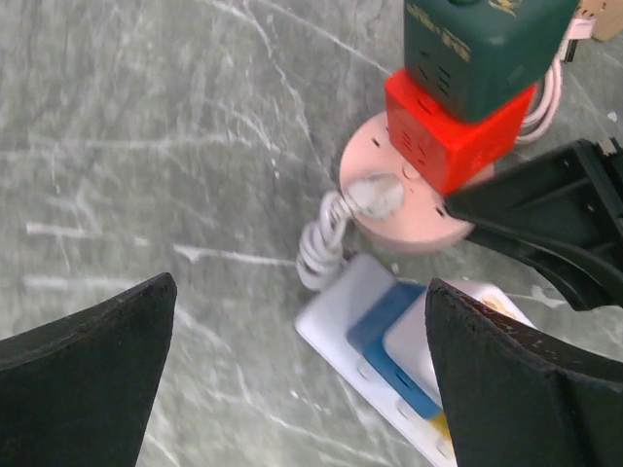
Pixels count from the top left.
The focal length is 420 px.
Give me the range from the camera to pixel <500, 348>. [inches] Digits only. 3.5
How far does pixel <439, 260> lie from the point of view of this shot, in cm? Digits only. 34.6
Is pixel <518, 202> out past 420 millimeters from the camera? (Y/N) N.
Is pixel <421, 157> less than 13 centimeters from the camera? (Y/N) N.
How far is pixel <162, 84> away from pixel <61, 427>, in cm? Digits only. 30.8
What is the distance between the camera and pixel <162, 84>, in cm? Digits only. 33.7
